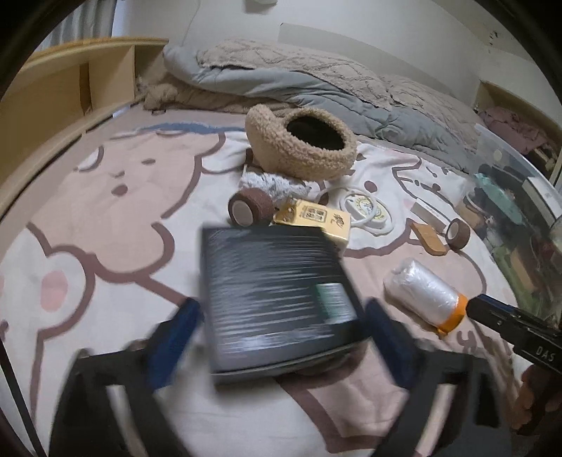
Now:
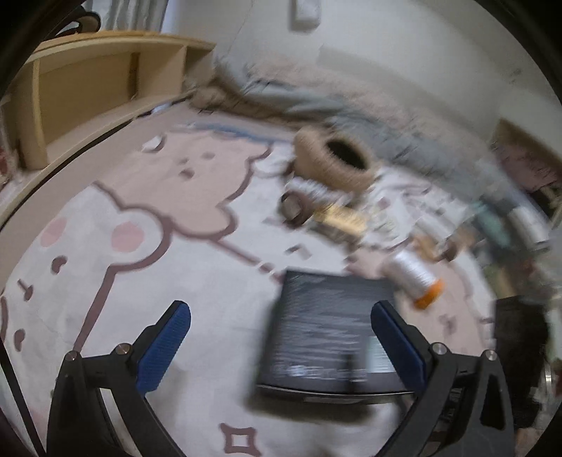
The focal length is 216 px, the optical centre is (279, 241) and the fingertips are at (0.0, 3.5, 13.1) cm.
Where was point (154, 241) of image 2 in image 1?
[77, 293]
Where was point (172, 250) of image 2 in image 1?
[95, 302]
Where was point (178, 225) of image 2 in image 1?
[101, 266]
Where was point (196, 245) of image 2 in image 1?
[121, 290]
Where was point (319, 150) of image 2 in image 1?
[273, 130]
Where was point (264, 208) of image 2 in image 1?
[210, 219]
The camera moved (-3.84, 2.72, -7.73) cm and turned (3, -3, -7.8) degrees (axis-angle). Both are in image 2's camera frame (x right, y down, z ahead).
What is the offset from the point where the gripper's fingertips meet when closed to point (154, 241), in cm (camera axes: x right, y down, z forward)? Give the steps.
Match in image 1: (77, 293)
Lens distortion: too large to triangulate
Estimated depth ≈ 20.5 cm
Right of the camera ≈ -13.4 cm
Down from the camera ≈ 0.0 cm
From the fingertips = (right, down, depth) - fingertips = (-13.4, 0.0, 20.5) - (0.0, 3.5, 13.1) = (-13.4, -3.5, 7.4) cm
Between the fingers? no
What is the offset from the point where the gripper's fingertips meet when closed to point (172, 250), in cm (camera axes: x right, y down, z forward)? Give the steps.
Match in image 1: (95, 302)
Lens distortion: too large to triangulate
Estimated depth ≈ 20.6 cm
Right of the camera ≈ -11.1 cm
Down from the camera ≈ 1.0 cm
From the fingertips = (right, down, depth) - fingertips = (-11.1, 1.0, 20.6) - (0.0, 3.5, 13.1) = (-11.1, -2.5, 7.5) cm
Between the fingers? no
